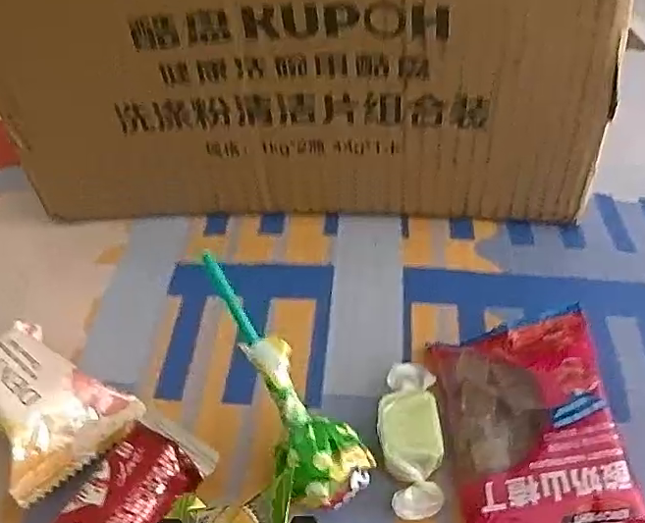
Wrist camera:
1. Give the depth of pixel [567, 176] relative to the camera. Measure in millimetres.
approximately 217 millimetres
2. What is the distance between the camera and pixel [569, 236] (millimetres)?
approximately 234 millimetres
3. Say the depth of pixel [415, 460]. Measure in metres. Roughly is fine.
approximately 0.16 metres
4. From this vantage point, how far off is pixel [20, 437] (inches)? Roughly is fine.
approximately 6 inches
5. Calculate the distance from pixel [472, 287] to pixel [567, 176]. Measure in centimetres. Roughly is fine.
approximately 6 centimetres
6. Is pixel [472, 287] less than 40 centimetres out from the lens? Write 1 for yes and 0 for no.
1
